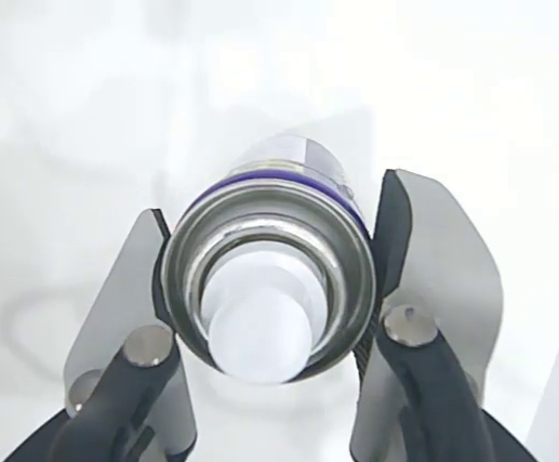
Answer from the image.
which one closer to camera, the point at 514,424 or the point at 431,47? Tell me briefly.
Looks like the point at 431,47.
which one closer to camera, the point at 420,460 or the point at 543,166? Tell me briefly.
Looks like the point at 420,460.
which one closer to camera, the point at 346,418 or the point at 436,287? Tell me briefly.
Looks like the point at 436,287.
What's the distance from my viewpoint to the point at 57,184, in inches? Tell me briefly.
8.6 in, roughly.
Determine the distance from the point at 514,424 to the point at 420,460. I need it in inches. Tell me briefly.
I'd say 7.4 in.
